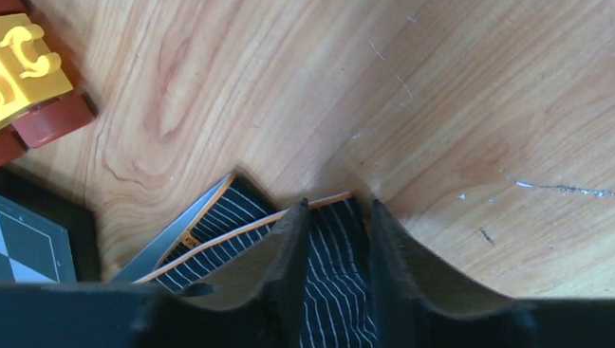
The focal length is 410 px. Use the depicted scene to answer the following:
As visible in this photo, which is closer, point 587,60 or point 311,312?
point 587,60

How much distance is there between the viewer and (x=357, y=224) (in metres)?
0.152

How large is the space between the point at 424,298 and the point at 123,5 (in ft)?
0.487

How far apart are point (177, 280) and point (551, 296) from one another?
0.163m

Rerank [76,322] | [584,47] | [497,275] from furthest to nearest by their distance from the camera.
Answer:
[497,275], [584,47], [76,322]

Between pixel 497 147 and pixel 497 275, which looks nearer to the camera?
pixel 497 147

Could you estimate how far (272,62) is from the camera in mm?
140

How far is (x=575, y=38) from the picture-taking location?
0.098 m

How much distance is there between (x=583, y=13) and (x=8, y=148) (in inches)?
9.66

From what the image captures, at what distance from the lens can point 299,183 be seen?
0.160 metres

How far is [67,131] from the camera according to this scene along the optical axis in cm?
17.4

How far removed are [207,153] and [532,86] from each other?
0.123m

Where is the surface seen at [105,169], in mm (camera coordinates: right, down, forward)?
(-97, -2, 206)

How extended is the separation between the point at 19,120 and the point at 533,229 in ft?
0.642

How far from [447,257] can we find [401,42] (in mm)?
79

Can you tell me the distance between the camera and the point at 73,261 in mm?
220

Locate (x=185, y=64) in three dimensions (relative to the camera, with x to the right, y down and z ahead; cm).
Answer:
(-4.5, -4.1, 15.6)

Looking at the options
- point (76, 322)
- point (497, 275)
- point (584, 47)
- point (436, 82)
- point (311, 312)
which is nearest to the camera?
point (76, 322)

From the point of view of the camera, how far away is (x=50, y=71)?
157mm

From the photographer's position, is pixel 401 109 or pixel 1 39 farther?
pixel 1 39

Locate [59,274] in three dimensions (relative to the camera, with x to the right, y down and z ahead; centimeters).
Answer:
(-13.2, 5.4, 23.2)

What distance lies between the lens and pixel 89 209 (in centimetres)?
22.9

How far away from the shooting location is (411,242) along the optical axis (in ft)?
0.340
